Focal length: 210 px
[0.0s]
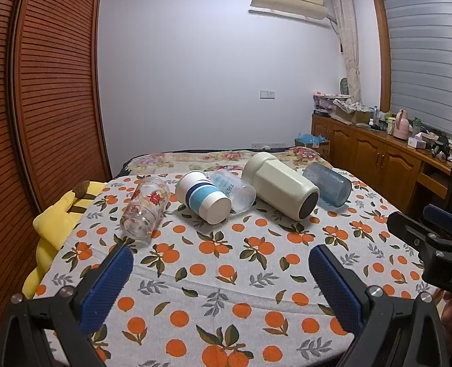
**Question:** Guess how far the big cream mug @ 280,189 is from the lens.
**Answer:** Roughly 34.1 cm

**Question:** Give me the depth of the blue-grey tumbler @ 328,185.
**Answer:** Roughly 38.3 cm

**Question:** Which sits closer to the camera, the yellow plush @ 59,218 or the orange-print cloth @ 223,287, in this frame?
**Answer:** The orange-print cloth

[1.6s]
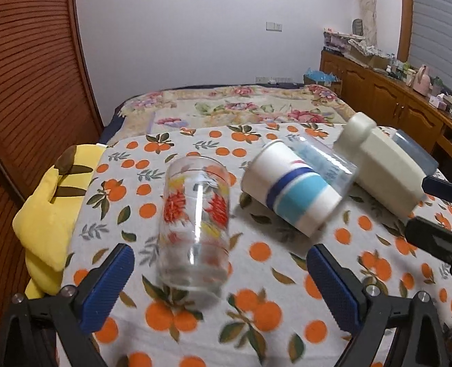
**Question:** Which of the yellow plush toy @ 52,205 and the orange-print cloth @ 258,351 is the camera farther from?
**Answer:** The yellow plush toy

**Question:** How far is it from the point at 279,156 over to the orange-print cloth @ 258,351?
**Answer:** Roughly 16.9 cm

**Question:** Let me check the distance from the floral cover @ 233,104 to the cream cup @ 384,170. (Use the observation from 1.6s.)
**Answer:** Roughly 96.3 cm

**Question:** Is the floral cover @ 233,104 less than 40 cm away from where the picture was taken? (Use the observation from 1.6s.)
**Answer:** No

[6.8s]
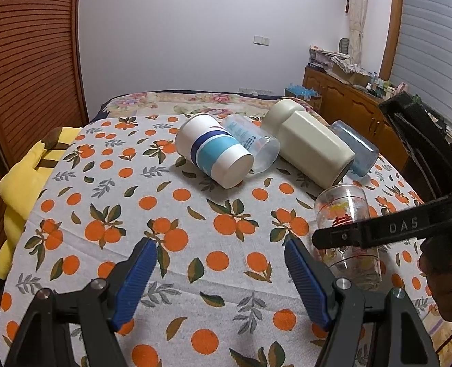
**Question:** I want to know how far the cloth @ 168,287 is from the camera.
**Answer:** Roughly 15.6 cm

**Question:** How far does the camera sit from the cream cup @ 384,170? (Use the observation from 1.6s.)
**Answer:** Roughly 19.3 cm

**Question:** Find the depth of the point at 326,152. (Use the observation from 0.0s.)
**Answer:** Roughly 197.9 cm

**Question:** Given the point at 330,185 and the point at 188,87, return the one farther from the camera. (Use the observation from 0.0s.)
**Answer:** The point at 188,87

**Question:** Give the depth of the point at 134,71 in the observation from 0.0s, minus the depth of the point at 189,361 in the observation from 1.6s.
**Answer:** 171.1 cm

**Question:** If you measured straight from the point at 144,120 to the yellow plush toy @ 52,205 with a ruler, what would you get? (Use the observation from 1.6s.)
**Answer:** Roughly 67.1 cm

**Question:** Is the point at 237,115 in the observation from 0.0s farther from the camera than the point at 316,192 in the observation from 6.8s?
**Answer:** Yes

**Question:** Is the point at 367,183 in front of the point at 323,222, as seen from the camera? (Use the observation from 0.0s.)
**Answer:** No

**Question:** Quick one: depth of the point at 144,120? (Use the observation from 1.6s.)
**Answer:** Roughly 89.0 cm

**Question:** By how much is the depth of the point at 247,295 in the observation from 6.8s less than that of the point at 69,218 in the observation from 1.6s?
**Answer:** 15.2 cm

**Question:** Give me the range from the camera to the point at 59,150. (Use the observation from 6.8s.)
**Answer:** Roughly 42.2 cm

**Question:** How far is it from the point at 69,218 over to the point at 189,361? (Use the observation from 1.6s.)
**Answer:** Roughly 33.9 cm

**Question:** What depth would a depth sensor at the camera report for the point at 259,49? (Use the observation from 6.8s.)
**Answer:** Roughly 183.5 cm

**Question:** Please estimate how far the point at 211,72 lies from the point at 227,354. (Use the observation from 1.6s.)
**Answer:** Roughly 212.6 cm

